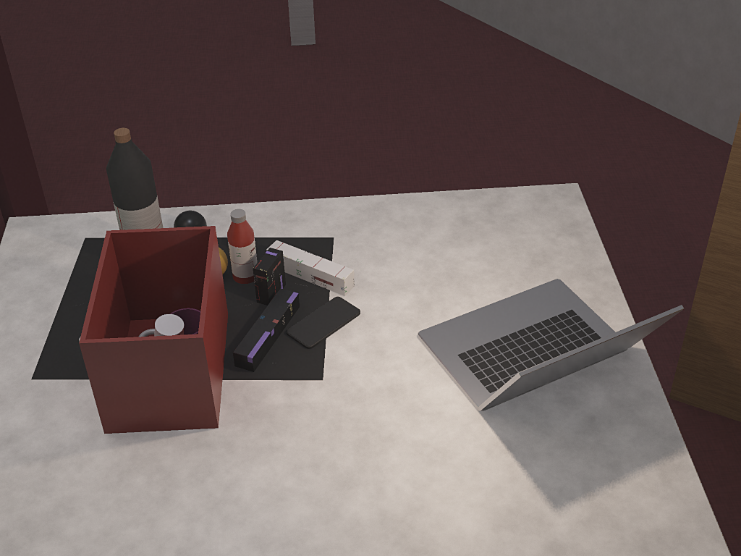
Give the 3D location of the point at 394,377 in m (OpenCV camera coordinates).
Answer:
(0.045, 0.184, 1.881)

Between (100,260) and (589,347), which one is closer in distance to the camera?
(589,347)

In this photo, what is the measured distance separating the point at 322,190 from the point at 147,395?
6.450 feet

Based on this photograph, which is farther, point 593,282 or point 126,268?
point 593,282

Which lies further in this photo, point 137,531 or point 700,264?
point 700,264

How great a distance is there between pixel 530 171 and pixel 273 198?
3.064 feet

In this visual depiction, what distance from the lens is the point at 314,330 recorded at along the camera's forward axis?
196.9cm

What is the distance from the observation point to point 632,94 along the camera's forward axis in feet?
13.38

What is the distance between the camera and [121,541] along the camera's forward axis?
1.61 m

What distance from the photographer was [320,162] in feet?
12.32

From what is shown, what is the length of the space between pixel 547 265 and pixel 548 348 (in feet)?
0.87

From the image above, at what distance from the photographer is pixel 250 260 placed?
2059 millimetres

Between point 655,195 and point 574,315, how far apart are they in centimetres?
172.4

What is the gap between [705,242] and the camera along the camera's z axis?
3.36 metres

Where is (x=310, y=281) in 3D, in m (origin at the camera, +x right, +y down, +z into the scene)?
(-0.123, 0.007, 2.087)

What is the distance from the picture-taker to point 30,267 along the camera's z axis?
2.15 metres

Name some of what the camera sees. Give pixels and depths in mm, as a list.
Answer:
- box (316,269): 2056 mm

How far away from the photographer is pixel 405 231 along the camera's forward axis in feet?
7.28
